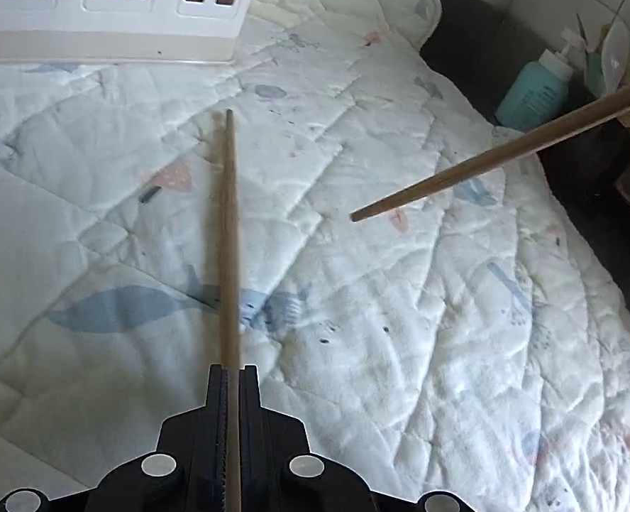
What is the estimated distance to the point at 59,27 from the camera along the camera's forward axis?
21.1 cm

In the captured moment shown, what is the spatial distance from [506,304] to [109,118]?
0.241 metres

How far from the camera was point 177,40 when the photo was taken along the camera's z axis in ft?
0.853

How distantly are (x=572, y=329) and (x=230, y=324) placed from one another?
0.755 ft

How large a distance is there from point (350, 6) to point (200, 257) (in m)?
0.390

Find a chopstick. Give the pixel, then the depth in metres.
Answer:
(228, 236), 0.178 metres

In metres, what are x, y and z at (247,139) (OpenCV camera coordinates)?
(-0.036, -0.065, 0.236)

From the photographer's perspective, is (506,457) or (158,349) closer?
(158,349)

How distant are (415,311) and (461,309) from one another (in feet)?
0.106

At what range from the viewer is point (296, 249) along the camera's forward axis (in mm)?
195

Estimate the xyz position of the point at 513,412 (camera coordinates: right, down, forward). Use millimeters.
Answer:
(98, 72, 186)

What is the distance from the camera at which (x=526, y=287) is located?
10.13 inches

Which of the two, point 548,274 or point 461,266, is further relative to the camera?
point 548,274

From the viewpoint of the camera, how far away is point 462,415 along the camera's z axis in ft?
0.566

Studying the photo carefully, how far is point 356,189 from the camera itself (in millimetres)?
246

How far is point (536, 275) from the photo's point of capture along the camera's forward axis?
27.3 centimetres

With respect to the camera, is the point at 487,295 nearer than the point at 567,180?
Yes

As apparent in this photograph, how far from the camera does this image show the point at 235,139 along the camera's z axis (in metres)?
0.232
